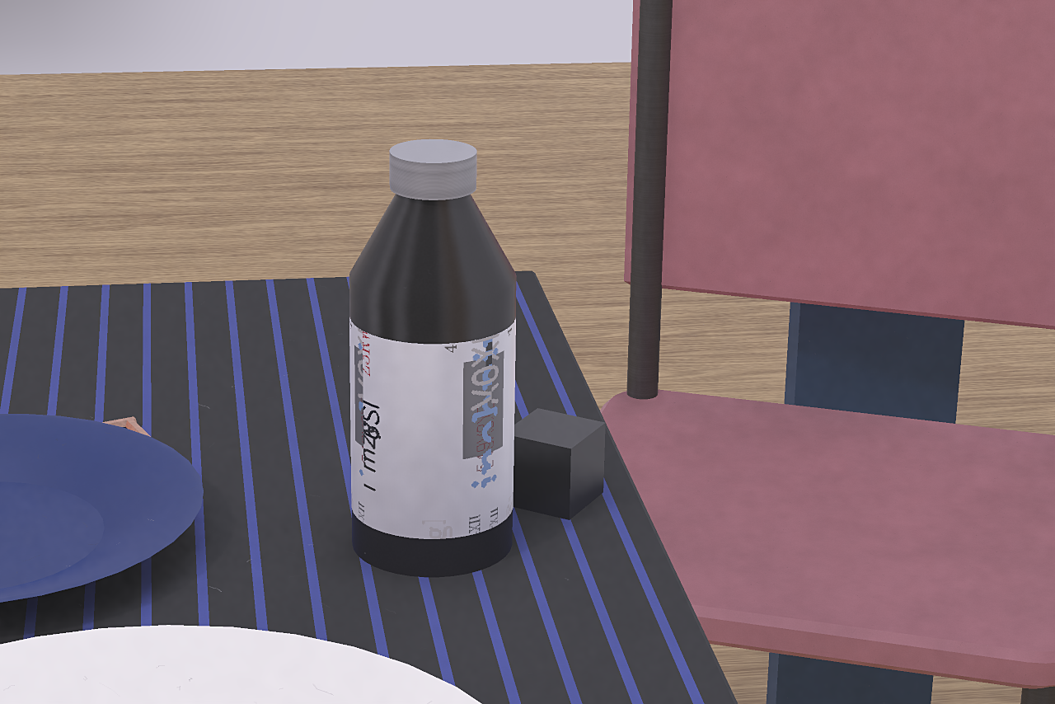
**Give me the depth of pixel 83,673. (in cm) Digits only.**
73.1

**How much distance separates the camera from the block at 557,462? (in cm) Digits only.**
87.0

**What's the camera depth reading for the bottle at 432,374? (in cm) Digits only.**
80.1

